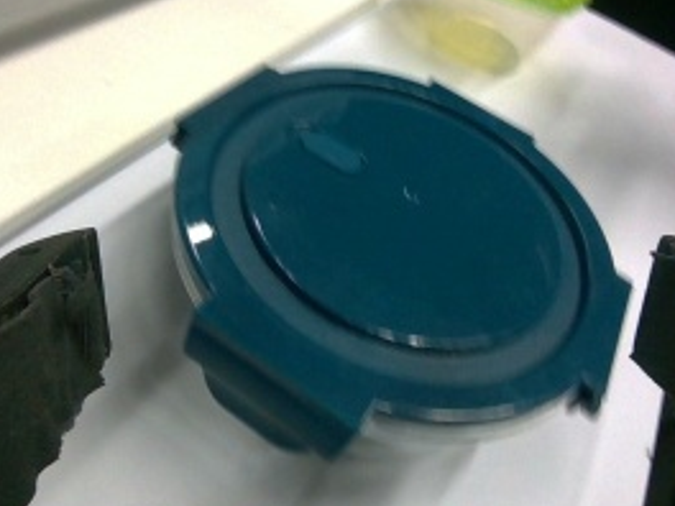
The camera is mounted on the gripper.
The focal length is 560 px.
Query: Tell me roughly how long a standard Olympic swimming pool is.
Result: An Olympic swimming pool is 50 metres long.
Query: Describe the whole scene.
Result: A round container with a dark teal lid and clips at its edge sits on a white surface, between two dark, rough-edged gripper fingers. A long cream-coloured object or edge runs across the upper left. In the blurry background there is something pale with a yellowish patch and a bit of bright green.
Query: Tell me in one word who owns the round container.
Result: Unknown
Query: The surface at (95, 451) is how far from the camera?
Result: 175 millimetres
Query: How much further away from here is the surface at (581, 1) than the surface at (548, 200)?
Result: 149 millimetres
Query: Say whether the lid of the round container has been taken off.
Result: No, the lid is on the container.
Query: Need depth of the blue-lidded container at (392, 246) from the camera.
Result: 169 millimetres
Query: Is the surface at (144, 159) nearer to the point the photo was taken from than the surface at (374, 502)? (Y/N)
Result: N
